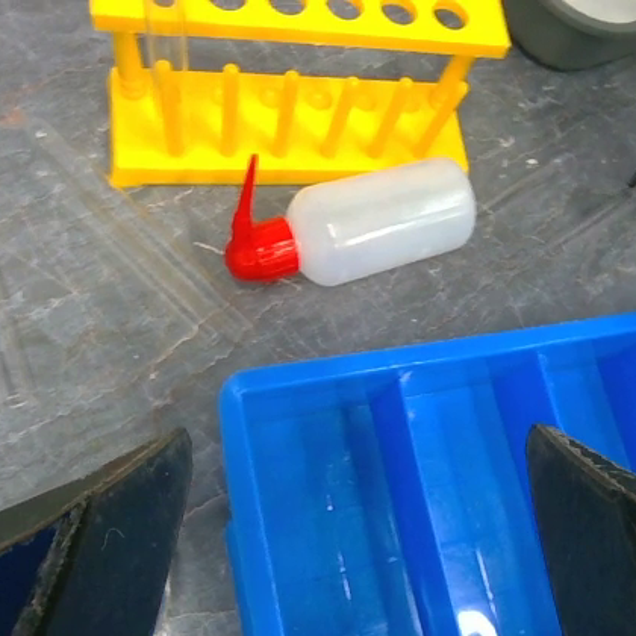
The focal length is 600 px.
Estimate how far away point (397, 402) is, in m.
0.304
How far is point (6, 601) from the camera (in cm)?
7.2
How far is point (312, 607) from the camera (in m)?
0.316
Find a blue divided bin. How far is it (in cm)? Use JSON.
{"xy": [388, 561], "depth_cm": 33.3}
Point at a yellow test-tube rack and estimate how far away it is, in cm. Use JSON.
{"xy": [383, 120], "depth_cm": 36.9}
